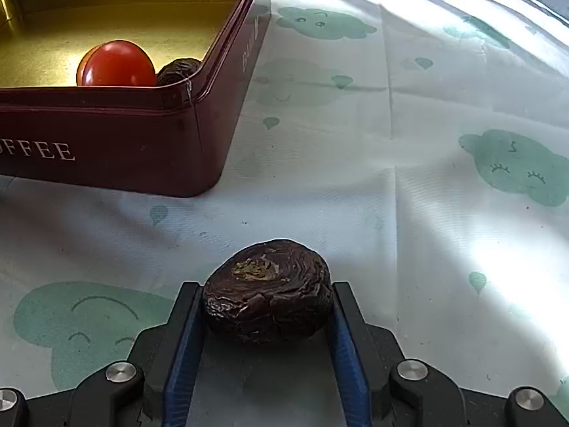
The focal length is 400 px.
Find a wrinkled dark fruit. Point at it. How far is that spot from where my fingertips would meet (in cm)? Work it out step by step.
Where the fingertips would meet: at (268, 304), depth ≈ 12.9 cm
Wrinkled dark fruit: at (267, 290), depth ≈ 10.4 cm
Forward = object depth - fingertip depth = 10.4 - 12.9 = -2.5 cm
Right of the fingertips ≈ 0.0 cm
Down from the fingertips ≈ -1.1 cm
Straight-line distance = √(forward² + right² + down²) = √((-2.5)² + 0.0² + (-1.1)²) = 2.7 cm
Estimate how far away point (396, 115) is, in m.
0.19
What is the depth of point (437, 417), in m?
0.06
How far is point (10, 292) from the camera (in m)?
0.13
